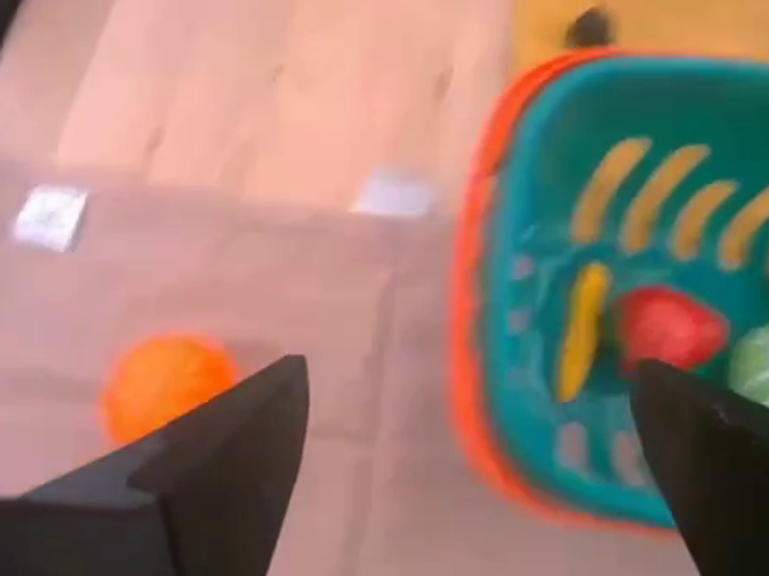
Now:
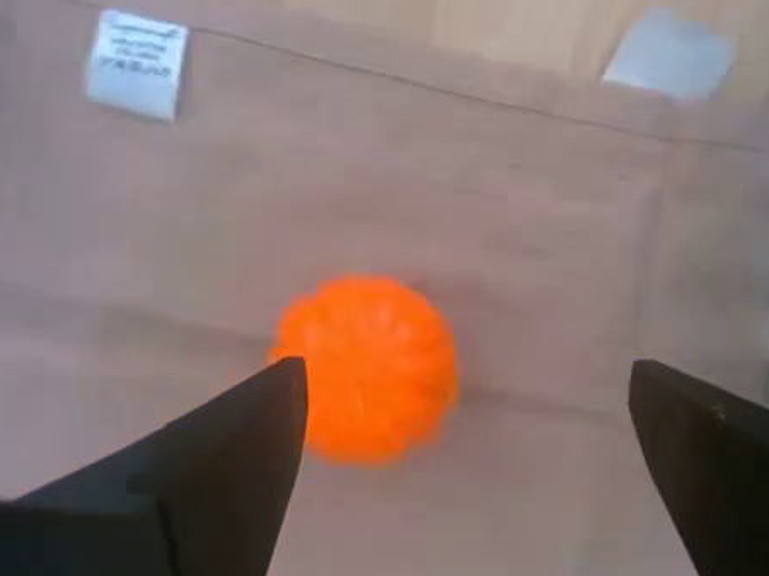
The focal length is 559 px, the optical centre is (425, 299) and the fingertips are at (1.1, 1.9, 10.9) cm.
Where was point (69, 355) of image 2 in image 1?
out of view
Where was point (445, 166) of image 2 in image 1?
[250, 269]
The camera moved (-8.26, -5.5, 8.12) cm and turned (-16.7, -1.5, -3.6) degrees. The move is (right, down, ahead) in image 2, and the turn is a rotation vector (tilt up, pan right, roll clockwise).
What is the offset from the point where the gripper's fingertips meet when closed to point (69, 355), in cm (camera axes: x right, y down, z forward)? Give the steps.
Match in image 1: out of view, so can't triangulate
Depth ≈ 16.4 cm
Right of the camera ≈ -10.6 cm
Down from the camera ≈ 1.6 cm
From the fingertips = (right, down, depth) − fingertips = (-10.6, 1.6, 16.4) − (1.1, 1.9, 10.9) = (-11.7, -0.3, 5.5) cm
Between the fingers? no
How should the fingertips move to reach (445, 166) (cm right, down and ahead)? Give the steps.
Match in image 1: (250, 269)
Lens distortion: small
With the camera's turn undone = (250, 269) rotated by (16.7, 1.5, 3.6) degrees = (263, 88)
Shift in x = 263 − 445 = -182 px
Pixels from centre = 263 − 425 = -162 px
Depth = (focal length × move right − pixels from centre × move ahead) / shift = (559 × (-8.26) − (-162) × 8.12) / (-182) = (-4617.34 − (-1315.44)) / (-182) = -3301.9 / (-182) = 18.1 cm
Right of the camera = (x − centre x) × depth / focal length = (445 − 425) × 18.1 / 559 = 0.6 cm
Down from the camera = (y − centre y) × depth / focal length = (166 − 299) × 18.1 / 559 = -4.3 cm
From the fingertips = (right, down, depth) − fingertips = (0.6, -4.3, 18.1) − (1.1, 1.9, 10.9) = (-0.5, -6.2, 7.2) cm
Between the fingers? no
